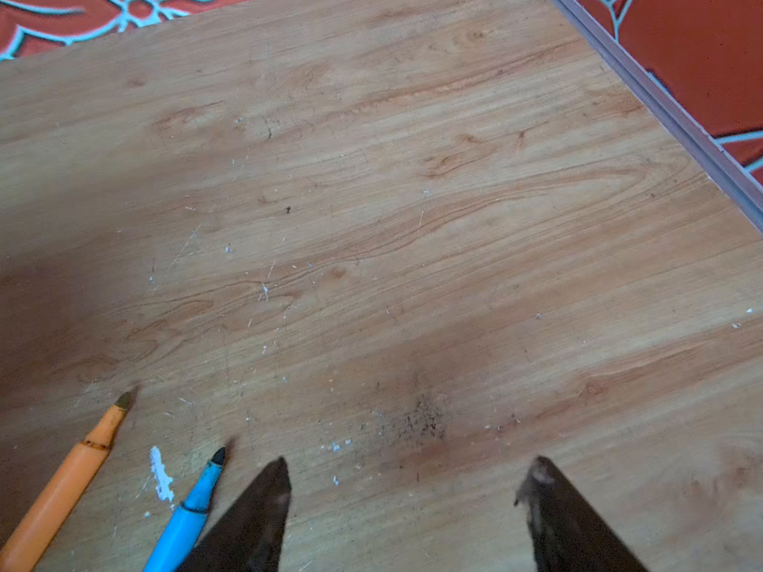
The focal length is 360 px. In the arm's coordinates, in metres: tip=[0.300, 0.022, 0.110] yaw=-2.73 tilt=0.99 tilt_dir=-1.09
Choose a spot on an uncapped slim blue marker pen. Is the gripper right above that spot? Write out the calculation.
Uncapped slim blue marker pen: at (177, 533)
Spot straight below the gripper: (424, 483)
Error right in the picture ≈ -0.111 m
Error up in the picture ≈ -0.018 m
Picture right, in the arm's axes = (cos(yaw), sin(yaw)) = (cos(-2.73), sin(-2.73)) = (-0.916, -0.400)
Picture up, in the arm's axes = (-sin(yaw), cos(yaw)) = (0.400, -0.916)
Move = error right × picture right + error up × picture up = -0.111 × (-0.916, -0.400) + (-0.018) × (0.400, -0.916) = (0.094, 0.061) m
Goal = tip + move = (0.300, 0.022) + (0.094, 0.061) = (0.394, 0.083) m
Distance to move = √(0.094² + 0.061²) = 0.112 m
Lined up (within 0.02 m)? 0.112 ≥ 0.02, so no
